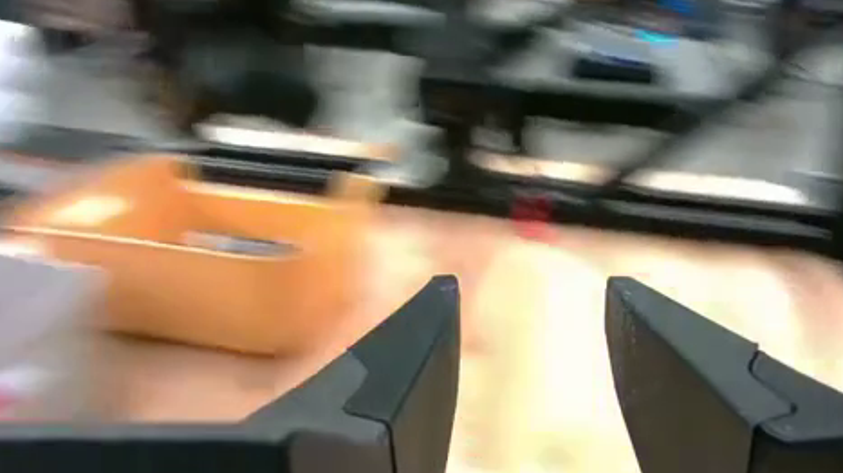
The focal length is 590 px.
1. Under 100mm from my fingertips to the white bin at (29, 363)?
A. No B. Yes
A. No
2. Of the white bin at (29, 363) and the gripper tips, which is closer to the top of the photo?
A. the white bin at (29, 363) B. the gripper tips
B. the gripper tips
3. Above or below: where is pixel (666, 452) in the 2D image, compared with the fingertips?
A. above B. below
B. below
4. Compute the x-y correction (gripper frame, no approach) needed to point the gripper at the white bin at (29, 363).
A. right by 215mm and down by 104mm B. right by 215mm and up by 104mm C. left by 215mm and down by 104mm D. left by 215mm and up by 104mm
C. left by 215mm and down by 104mm
